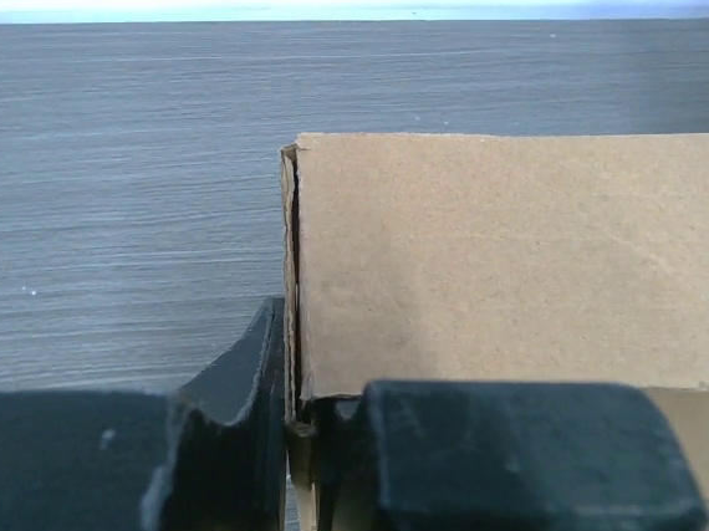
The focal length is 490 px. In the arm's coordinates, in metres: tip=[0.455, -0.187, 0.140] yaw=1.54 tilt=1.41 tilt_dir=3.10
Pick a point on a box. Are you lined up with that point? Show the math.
Box: at (450, 256)
Spot straight below the gripper: (301, 313)
Error right in the picture ≈ 0.024 m
Error up in the picture ≈ -0.015 m, ignoring height (the point only appears above the landing spot because of the viewpoint)
Picture right, in the arm's axes = (cos(yaw), sin(yaw)) = (cos(1.54), sin(1.54)) = (0.031, 1.000)
Picture up, in the arm's axes = (-sin(yaw), cos(yaw)) = (-1.000, 0.031)
Move = error right × picture right + error up × picture up = 0.024 × (0.031, 1.000) + (-0.015) × (-1.000, 0.031) = (0.016, 0.024) m
Goal = tip + move = (0.455, -0.187) + (0.016, 0.024) = (0.471, -0.163) m
Distance to move = √(0.016² + 0.024²) = 0.029 m
Lined up (within 0.02 m)? 0.029 ≥ 0.02, so no
